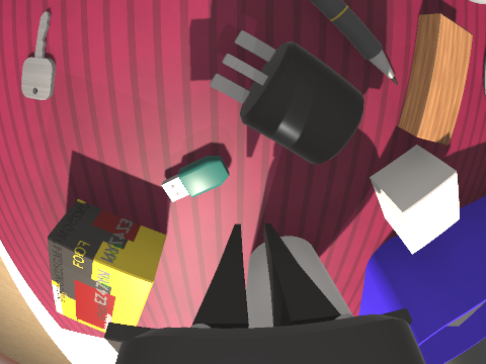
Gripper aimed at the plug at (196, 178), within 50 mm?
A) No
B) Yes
B) Yes
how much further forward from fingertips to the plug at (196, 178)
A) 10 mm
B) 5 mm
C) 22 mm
C) 22 mm
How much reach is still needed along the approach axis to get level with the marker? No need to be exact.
23 mm
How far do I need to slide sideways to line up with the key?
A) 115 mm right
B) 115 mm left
B) 115 mm left
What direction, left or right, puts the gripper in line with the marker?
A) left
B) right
B) right
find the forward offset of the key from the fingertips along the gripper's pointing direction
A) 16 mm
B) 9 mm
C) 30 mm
C) 30 mm
